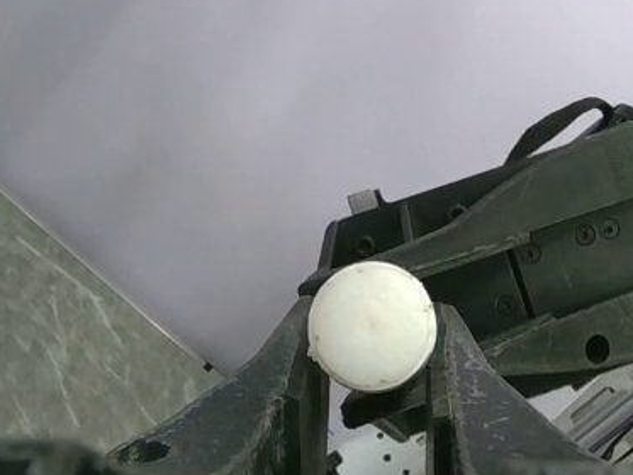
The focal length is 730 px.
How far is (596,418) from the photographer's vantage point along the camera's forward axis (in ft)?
2.68

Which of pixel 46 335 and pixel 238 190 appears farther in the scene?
pixel 238 190

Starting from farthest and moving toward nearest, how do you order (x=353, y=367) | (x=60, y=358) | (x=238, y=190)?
1. (x=238, y=190)
2. (x=60, y=358)
3. (x=353, y=367)

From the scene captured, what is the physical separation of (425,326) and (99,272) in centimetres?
82.9

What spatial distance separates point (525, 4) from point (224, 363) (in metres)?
0.54

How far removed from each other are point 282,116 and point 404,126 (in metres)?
0.13

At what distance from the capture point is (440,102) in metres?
0.78

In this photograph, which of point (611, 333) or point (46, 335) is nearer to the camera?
point (611, 333)

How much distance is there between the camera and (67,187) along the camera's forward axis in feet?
2.85

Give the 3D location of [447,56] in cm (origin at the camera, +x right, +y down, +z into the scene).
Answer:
(13.9, -19.1, 76.0)

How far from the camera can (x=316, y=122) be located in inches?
31.48

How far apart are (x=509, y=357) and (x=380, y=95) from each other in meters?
0.63

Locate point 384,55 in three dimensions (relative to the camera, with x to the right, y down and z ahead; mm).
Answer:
(73, -192, 768)

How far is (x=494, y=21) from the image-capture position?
2.442 feet

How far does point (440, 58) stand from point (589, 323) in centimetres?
60.9

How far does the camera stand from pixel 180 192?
84.9 cm

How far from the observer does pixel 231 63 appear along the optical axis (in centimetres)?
79.5

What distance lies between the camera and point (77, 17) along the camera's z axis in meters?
0.81

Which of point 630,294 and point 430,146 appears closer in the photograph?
point 630,294

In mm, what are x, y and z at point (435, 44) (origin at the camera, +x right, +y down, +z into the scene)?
(126, -202, 758)

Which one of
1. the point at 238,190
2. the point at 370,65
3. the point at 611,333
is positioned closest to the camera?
the point at 611,333

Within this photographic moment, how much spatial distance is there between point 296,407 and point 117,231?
814 millimetres

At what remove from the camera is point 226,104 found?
0.81m
